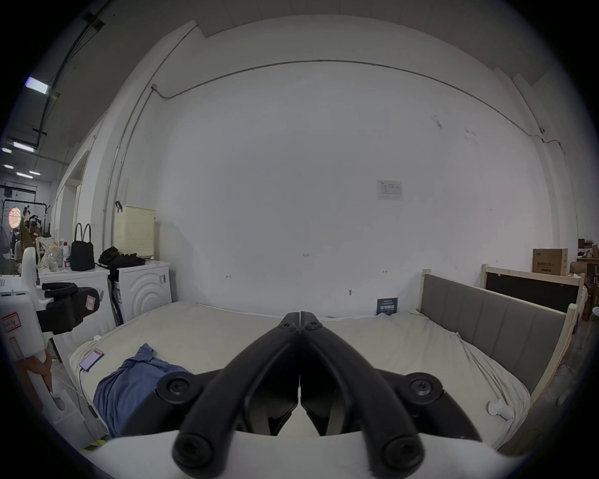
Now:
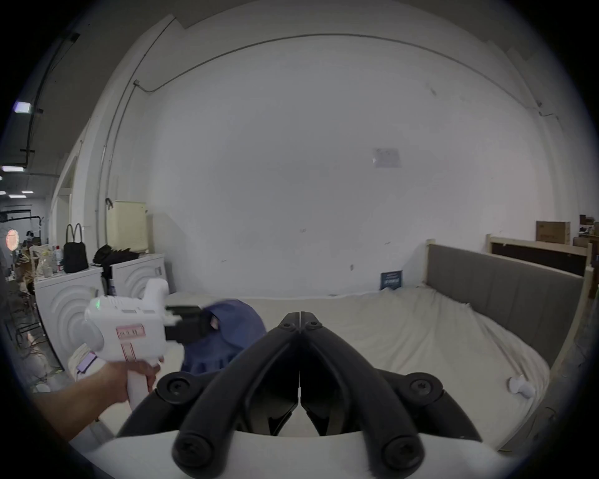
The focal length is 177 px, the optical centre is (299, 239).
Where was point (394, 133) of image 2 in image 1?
[399, 165]
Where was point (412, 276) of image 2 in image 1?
[407, 304]
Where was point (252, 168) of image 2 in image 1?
[262, 190]
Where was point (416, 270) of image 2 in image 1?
[411, 298]
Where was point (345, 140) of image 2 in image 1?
[352, 170]
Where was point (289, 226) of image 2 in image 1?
[293, 250]
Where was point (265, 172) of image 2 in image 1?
[274, 195]
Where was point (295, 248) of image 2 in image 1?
[298, 271]
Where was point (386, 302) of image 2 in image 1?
[380, 326]
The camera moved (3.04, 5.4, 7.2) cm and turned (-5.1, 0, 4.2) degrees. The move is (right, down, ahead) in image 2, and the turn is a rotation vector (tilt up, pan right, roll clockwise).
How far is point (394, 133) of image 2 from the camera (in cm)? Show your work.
Same point in image 1: (399, 165)
Lens distortion: too large to triangulate
Depth ≈ 113.5 cm
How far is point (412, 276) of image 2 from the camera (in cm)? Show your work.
Same point in image 1: (407, 304)
Lens distortion: too large to triangulate
Depth ≈ 119.6 cm
